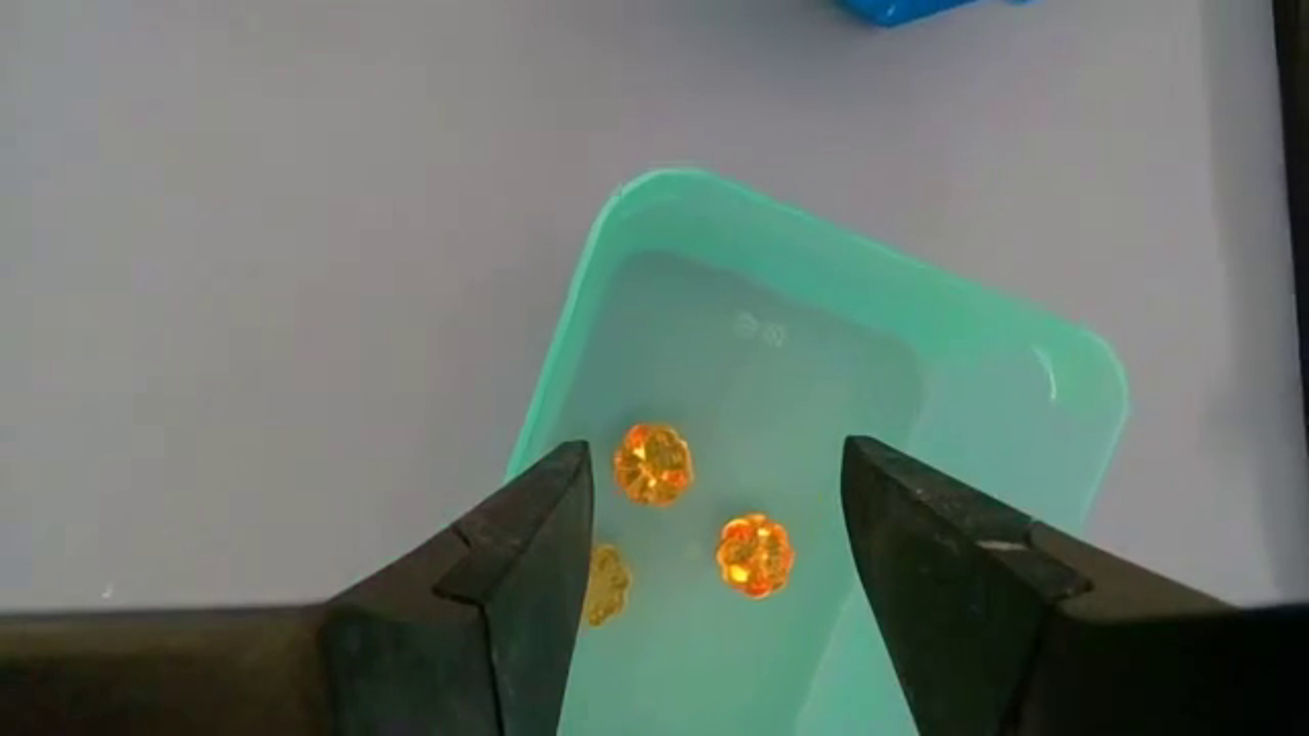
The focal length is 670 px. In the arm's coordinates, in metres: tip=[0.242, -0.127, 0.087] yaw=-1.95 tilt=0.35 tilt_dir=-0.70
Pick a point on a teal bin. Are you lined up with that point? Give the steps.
Teal bin: pixel (982, 432)
Going straight down, the gripper lands at: (656, 427)
Gap right in the picture ≈ 0.093 m
Gap up in the picture ≈ -0.001 m
Picture right, in the arm's axes = (cos(yaw), sin(yaw)) = (cos(-1.95), sin(-1.95)) = (-0.370, -0.929)
Picture up, in the arm's axes = (-sin(yaw), cos(yaw)) = (0.929, -0.370)
Move = gap right × picture right + gap up × picture up = 0.093 × (-0.370, -0.929) + (-0.001) × (0.929, -0.370) = (-0.035, -0.086) m
Target = tip + move = (0.242, -0.127) + (-0.035, -0.086) = (0.207, -0.213) m
Length of the move = √((-0.035)² + (-0.086)²) = 0.093 m
Lined up (within 0.02 m)? 0.093 ≥ 0.02, so no
